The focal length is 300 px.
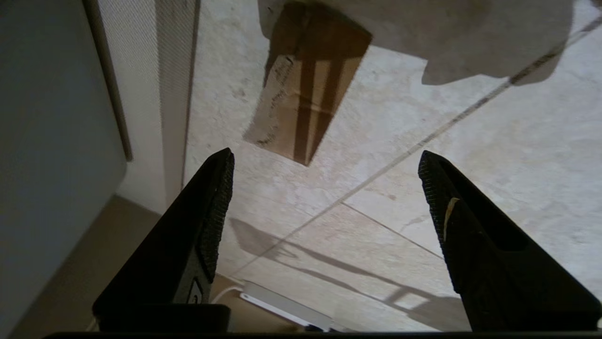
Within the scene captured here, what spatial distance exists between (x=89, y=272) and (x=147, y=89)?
26.5 centimetres

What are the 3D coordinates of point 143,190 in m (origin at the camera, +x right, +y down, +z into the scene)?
(-0.154, 0.022, 0.292)

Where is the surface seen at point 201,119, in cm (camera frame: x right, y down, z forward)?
(-7.5, -3.6, 22.8)

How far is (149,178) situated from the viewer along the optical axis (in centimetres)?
26.0

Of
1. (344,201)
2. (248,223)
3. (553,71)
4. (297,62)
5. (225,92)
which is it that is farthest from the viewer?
(248,223)

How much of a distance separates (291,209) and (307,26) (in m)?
0.19

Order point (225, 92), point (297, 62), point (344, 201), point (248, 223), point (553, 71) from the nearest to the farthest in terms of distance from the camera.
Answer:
point (553, 71) → point (297, 62) → point (225, 92) → point (344, 201) → point (248, 223)

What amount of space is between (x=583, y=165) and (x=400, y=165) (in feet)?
0.28

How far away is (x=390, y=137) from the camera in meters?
0.17

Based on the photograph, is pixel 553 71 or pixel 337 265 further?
pixel 337 265

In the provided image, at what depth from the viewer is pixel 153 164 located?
232 millimetres

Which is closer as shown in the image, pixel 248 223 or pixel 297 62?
pixel 297 62

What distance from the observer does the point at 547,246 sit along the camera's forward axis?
199 mm

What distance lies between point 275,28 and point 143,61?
2.49 inches

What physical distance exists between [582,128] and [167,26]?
0.604 ft

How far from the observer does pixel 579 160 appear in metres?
0.14

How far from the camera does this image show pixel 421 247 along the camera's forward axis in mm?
261

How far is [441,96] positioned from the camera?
0.469 feet

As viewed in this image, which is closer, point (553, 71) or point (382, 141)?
point (553, 71)

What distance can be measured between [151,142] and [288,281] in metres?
0.39

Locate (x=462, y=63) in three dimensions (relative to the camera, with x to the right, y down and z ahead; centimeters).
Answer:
(6.7, -4.4, 12.8)

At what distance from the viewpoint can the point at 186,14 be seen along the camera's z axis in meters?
0.14

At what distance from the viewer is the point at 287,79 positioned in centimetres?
15.6
